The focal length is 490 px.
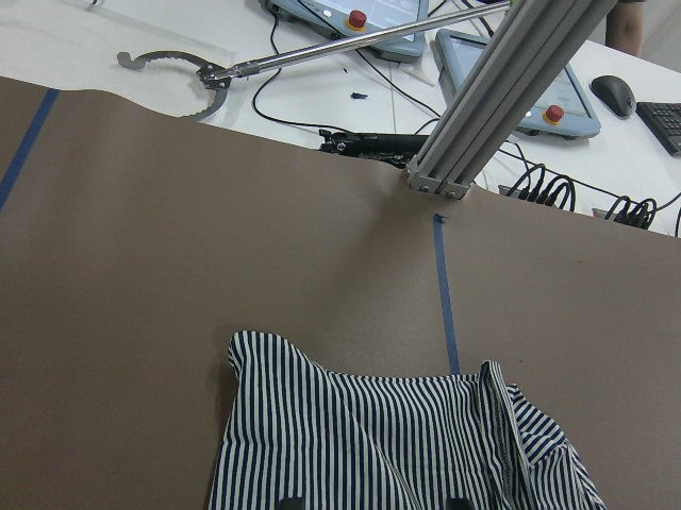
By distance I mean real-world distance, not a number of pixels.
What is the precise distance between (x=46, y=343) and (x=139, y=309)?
6.7 cm

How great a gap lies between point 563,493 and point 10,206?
1.673 ft

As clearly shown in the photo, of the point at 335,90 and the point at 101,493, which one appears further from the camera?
the point at 335,90

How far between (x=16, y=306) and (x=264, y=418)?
0.647 ft

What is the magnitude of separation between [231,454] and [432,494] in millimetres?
157

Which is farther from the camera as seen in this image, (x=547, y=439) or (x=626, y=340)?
(x=626, y=340)

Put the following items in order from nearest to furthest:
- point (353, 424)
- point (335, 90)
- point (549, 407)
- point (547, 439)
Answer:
point (353, 424), point (547, 439), point (549, 407), point (335, 90)

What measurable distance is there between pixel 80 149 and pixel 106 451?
0.268 meters

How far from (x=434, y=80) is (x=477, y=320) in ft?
1.797

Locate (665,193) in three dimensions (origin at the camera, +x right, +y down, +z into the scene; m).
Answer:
(0.613, -0.121, 0.931)

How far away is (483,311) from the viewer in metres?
0.494

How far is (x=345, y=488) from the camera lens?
14.10 inches

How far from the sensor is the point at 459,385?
438 millimetres

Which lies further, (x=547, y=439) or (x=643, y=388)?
(x=643, y=388)

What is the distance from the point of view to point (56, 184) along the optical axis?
42.0 cm

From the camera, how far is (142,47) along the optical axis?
27.47 inches

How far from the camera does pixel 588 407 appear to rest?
0.472 metres

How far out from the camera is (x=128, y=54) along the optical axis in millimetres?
675

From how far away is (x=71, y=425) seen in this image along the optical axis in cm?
32.9

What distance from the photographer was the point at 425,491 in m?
0.381

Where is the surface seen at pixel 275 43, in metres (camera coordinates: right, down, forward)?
(-0.107, -0.348, 0.800)

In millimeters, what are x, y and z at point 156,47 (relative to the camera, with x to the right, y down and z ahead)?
(-264, -302, 708)

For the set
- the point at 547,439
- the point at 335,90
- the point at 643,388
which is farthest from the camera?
the point at 335,90
